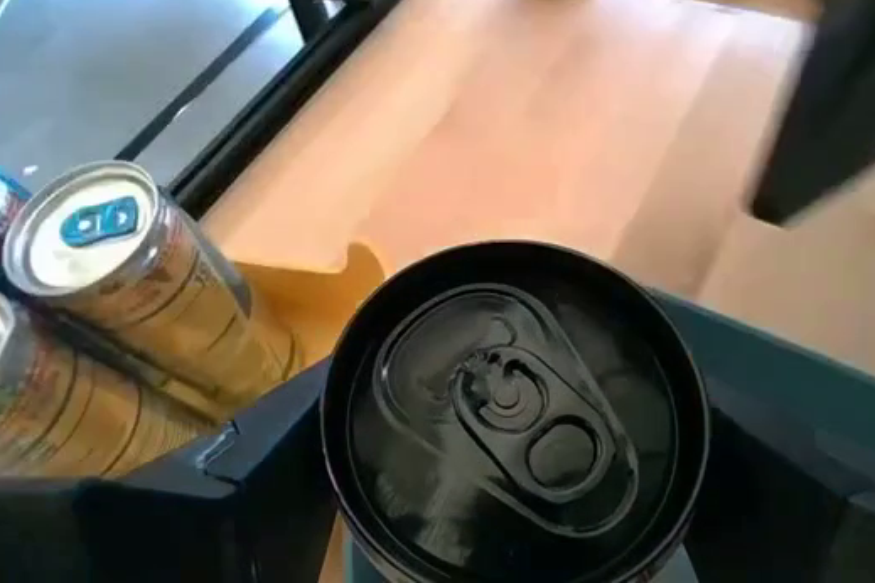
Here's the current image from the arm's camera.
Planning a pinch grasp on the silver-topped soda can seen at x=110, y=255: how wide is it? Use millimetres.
47 millimetres.

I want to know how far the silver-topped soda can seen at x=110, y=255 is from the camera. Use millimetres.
167 millimetres.

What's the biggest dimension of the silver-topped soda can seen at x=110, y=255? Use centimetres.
12.7 centimetres.

